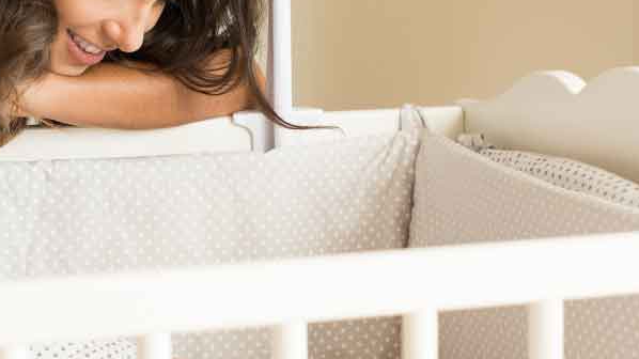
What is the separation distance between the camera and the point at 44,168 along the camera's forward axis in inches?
55.3

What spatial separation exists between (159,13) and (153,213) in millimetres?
229

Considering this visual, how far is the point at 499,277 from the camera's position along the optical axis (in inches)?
30.6

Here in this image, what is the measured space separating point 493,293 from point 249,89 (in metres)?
0.70

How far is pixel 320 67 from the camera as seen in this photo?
3.23m

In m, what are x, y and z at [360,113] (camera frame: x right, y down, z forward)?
(0.05, -0.08, 1.53)

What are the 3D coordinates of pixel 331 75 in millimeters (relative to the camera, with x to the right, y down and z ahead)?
(29, -252, 3213)

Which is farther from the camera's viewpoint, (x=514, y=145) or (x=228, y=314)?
(x=514, y=145)

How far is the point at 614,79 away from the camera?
119 centimetres

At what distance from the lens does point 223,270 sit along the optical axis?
0.73m

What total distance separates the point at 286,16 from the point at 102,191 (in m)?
0.27

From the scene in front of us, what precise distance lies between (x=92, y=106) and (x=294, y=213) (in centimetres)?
25

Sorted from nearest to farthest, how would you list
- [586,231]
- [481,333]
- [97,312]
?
[97,312]
[586,231]
[481,333]

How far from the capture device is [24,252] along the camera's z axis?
4.60ft

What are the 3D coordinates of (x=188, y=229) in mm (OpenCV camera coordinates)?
(-142, 54, 1430)

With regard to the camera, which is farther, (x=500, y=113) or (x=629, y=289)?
(x=500, y=113)

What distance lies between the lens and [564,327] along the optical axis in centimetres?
115

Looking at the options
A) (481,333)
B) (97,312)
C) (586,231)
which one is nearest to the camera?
(97,312)

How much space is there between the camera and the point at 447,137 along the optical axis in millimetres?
1520

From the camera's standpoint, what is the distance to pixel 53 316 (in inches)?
27.6

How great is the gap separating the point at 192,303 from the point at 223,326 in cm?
2

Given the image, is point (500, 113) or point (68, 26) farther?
point (500, 113)

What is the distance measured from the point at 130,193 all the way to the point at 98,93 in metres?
0.12
